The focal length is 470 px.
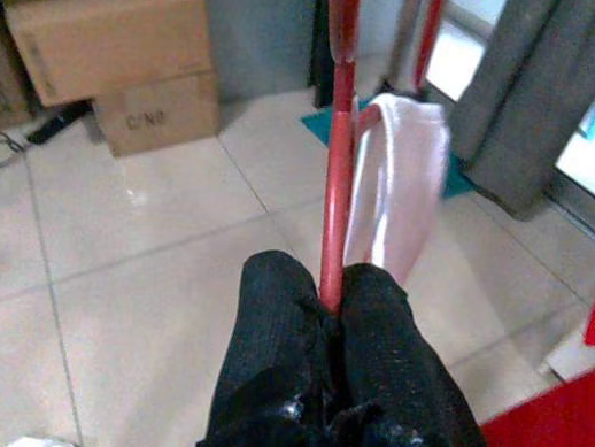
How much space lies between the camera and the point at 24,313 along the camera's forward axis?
99.9 centimetres

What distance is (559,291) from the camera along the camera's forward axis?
109.5 centimetres

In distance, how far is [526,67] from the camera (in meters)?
1.03

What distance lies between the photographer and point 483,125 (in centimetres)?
115.4

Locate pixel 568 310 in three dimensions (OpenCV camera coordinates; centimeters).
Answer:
(61.6, 19.9, 105.8)

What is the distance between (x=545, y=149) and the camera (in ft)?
3.49

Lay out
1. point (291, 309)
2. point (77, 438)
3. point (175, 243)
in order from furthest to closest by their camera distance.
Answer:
1. point (175, 243)
2. point (77, 438)
3. point (291, 309)

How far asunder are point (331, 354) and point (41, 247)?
1241 millimetres

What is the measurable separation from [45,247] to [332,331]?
1.23m

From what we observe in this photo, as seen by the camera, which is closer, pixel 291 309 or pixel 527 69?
pixel 291 309

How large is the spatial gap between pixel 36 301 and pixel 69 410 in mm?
287

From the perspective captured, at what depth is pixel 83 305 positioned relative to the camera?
101.5 centimetres

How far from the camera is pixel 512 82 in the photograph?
1.07 meters

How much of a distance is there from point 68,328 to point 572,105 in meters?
1.17

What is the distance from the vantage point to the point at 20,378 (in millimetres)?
902

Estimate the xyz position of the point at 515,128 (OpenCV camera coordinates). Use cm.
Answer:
(50.7, -22.3, 109.2)

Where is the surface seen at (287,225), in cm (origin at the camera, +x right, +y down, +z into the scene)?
(-2.8, 0.6, 118.8)

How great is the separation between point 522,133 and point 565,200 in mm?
323

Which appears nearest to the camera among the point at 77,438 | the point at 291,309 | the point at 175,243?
the point at 291,309

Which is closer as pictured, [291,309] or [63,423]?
[291,309]

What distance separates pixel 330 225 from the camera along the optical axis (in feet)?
0.29

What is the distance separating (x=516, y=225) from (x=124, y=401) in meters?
1.04

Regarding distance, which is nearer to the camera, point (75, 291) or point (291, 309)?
point (291, 309)
